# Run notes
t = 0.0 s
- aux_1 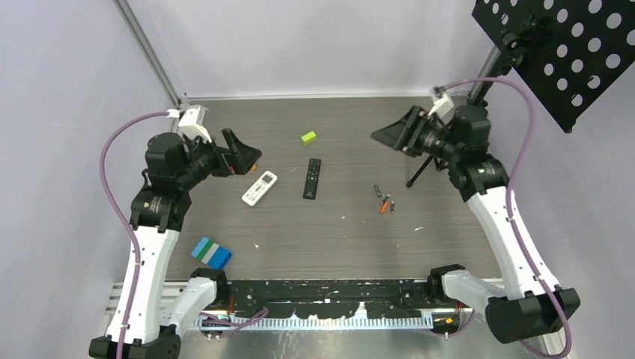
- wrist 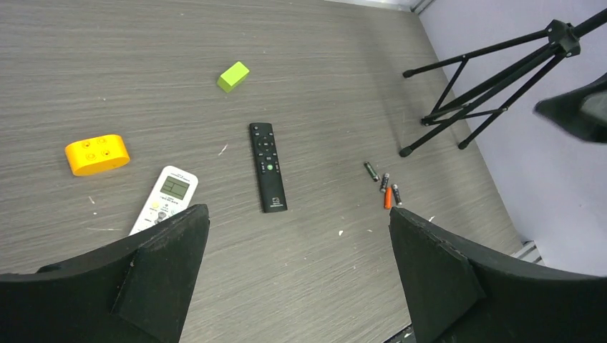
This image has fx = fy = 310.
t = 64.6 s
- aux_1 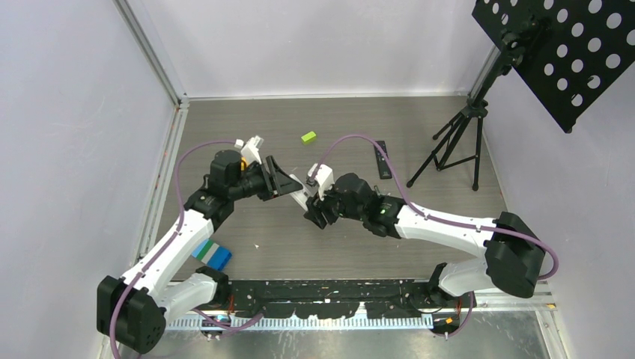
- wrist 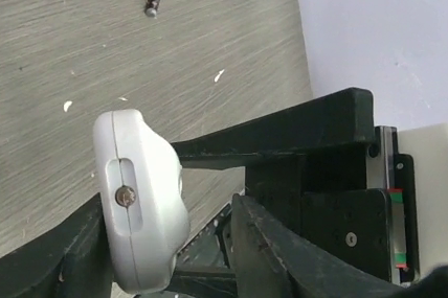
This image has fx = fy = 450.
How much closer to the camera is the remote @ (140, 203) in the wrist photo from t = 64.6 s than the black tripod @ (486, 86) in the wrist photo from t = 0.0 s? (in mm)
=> 479
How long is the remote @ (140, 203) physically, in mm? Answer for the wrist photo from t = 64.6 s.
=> 48
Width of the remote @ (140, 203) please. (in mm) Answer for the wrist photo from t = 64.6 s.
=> 21
